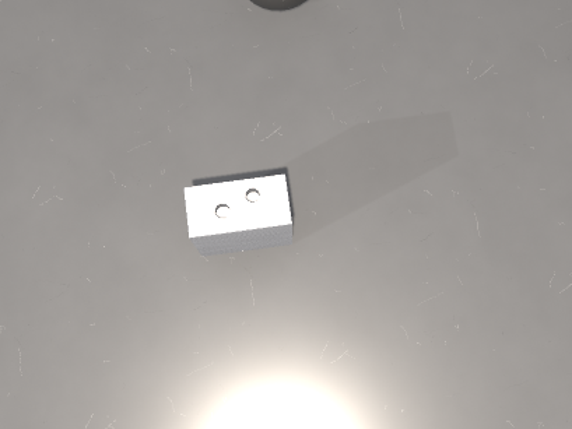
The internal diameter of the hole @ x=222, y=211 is 0.010 meters.
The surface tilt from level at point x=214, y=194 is 0 deg.
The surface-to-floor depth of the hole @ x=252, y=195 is 0.011 meters.
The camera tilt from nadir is 12 deg.
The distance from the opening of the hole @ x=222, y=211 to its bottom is 0.010 meters.
